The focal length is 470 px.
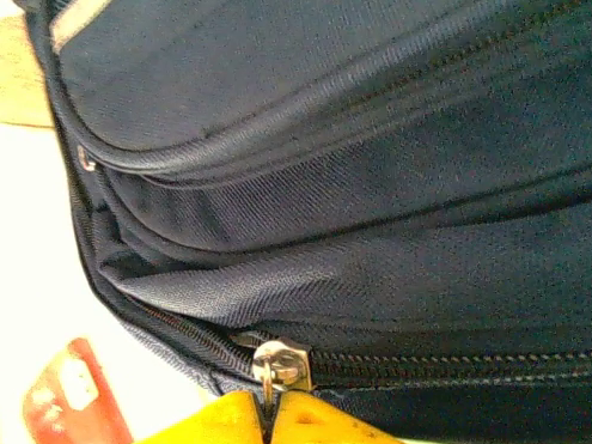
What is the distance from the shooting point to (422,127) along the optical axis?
0.292 feet

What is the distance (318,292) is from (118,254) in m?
0.063

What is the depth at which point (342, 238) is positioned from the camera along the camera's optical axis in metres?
0.095

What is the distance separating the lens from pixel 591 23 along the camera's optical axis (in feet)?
0.250

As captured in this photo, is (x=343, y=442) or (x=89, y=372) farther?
(x=89, y=372)

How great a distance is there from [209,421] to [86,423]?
0.671 ft

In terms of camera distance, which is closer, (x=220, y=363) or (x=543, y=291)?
(x=543, y=291)

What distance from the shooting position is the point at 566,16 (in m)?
0.076

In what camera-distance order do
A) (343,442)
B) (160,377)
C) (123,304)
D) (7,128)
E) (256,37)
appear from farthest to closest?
(7,128) > (160,377) > (123,304) > (256,37) > (343,442)

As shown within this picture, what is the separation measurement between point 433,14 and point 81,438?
260mm

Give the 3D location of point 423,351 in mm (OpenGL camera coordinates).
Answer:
(24, -25, -90)

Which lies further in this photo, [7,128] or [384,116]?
[7,128]

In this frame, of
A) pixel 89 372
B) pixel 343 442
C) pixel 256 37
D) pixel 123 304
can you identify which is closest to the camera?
pixel 343 442

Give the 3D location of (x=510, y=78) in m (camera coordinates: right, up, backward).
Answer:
(0.036, 0.024, -0.082)

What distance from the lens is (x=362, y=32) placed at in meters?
0.086

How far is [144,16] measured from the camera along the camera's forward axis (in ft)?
0.378

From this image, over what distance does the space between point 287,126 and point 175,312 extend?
2.16 inches

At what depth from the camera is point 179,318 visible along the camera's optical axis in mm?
113

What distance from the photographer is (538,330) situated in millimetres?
83

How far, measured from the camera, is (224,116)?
0.329 feet

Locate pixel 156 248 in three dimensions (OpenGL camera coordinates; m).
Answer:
(-0.036, -0.007, -0.119)

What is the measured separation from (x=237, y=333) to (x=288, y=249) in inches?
0.92

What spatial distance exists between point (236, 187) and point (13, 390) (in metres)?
0.272
